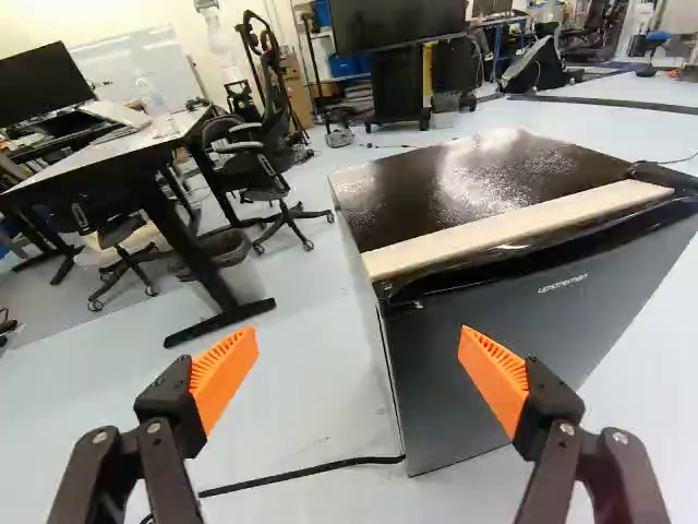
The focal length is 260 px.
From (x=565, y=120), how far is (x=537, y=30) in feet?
6.68

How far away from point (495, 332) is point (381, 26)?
3221 millimetres

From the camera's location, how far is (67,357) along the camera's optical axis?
1298 mm

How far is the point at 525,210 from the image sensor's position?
1.143ft

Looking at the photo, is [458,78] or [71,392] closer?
[71,392]

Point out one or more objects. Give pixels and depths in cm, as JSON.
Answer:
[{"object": "fridge", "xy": [465, 191], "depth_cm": 41.5}]

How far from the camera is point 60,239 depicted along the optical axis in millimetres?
2071

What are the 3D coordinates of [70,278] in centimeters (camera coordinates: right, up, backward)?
(-219.5, -3.8, -192.0)

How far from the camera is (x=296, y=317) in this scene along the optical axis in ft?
4.25

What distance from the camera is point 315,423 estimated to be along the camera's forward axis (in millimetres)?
910

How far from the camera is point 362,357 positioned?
1.08 meters

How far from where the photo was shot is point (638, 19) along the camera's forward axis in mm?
4723

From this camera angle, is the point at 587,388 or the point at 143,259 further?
the point at 143,259

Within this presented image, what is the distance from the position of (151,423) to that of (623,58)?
8664 mm

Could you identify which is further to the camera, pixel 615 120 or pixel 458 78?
pixel 458 78

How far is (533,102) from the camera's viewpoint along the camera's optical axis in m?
3.66

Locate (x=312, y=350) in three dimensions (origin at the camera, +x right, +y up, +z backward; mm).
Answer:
(-203, -337, -1137)

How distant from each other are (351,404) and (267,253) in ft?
3.89
